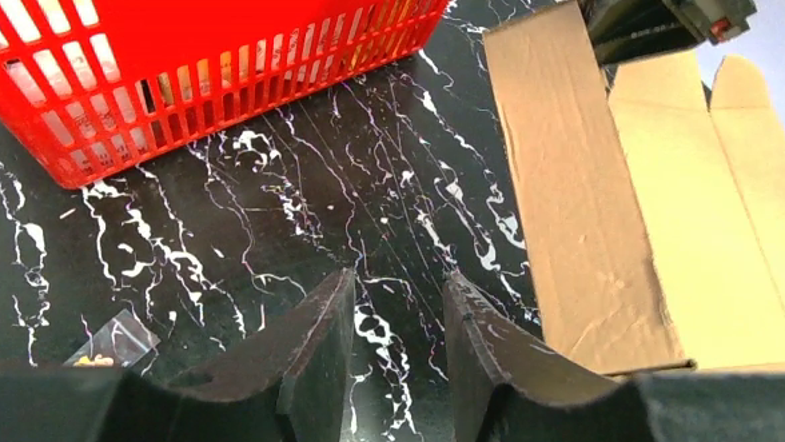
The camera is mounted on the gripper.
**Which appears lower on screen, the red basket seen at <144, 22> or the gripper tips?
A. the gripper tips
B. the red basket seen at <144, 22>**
A. the gripper tips

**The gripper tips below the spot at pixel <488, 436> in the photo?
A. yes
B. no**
B. no

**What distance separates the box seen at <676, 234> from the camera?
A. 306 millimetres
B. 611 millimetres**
A. 306 millimetres

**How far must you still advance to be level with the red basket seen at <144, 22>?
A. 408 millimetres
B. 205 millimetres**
B. 205 millimetres

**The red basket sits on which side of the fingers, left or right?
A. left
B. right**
A. left

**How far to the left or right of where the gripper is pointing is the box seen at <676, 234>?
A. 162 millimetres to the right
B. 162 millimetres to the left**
A. 162 millimetres to the right

